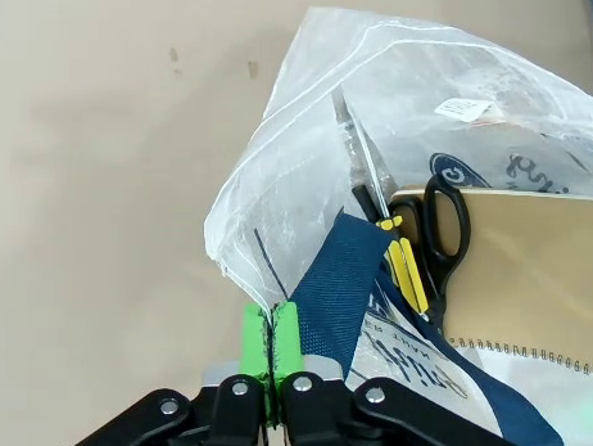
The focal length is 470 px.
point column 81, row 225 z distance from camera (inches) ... 12.8
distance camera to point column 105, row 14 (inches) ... 11.9
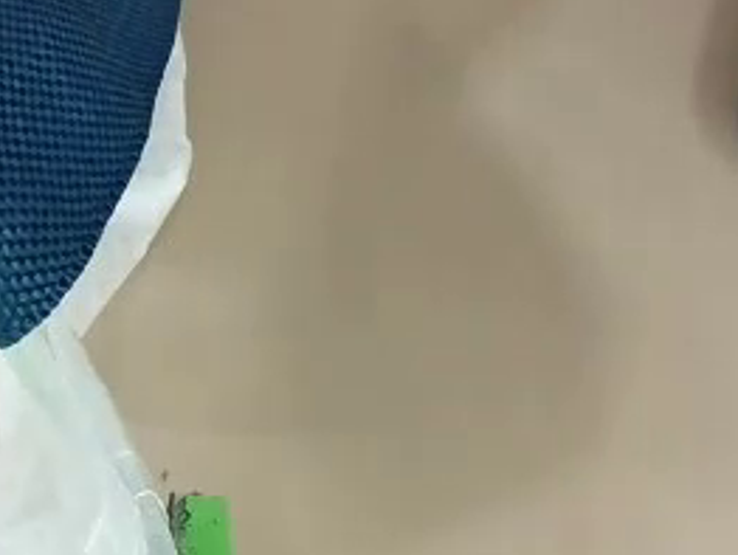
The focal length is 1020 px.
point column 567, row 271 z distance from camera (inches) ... 13.5
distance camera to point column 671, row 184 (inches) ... 13.1
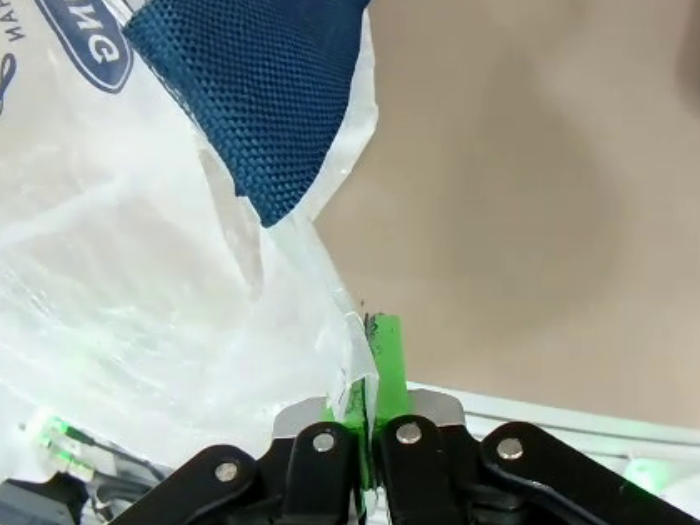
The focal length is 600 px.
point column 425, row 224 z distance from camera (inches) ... 13.8
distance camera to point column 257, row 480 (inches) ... 4.0
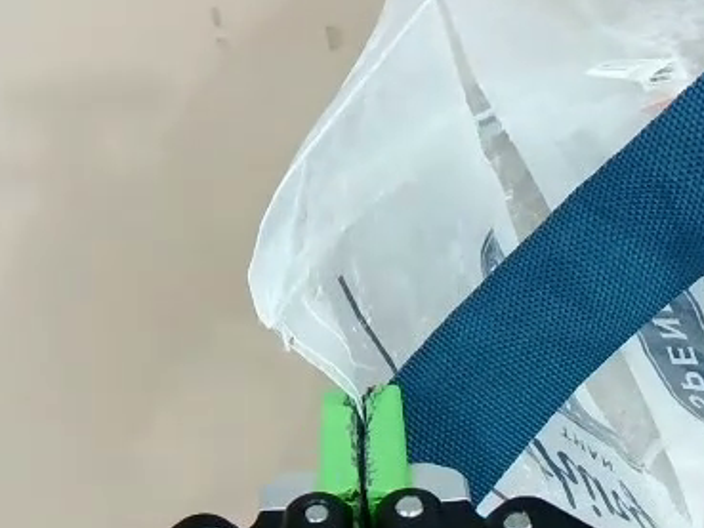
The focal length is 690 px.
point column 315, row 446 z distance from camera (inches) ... 14.3
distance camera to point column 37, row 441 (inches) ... 13.6
